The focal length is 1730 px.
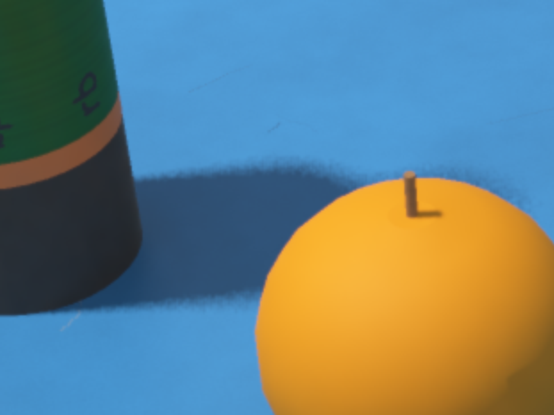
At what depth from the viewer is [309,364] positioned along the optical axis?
1.165 ft

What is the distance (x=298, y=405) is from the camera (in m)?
0.360

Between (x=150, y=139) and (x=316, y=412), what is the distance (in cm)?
18.4

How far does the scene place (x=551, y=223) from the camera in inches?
18.43

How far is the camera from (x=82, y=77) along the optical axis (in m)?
0.432

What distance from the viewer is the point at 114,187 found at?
45.6 cm

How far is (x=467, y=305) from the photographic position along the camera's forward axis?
34.7 centimetres

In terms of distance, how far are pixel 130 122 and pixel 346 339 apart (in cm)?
20.0

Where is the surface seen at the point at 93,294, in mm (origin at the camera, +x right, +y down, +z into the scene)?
(-49, 23, 462)

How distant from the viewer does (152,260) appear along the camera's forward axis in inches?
18.59

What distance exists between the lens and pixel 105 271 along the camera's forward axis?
462 mm

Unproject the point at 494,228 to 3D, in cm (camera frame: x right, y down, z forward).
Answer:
(4.5, 0.4, 36.0)

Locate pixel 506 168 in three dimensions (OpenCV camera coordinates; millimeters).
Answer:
(66, -11, 492)

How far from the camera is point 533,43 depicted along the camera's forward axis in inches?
21.62
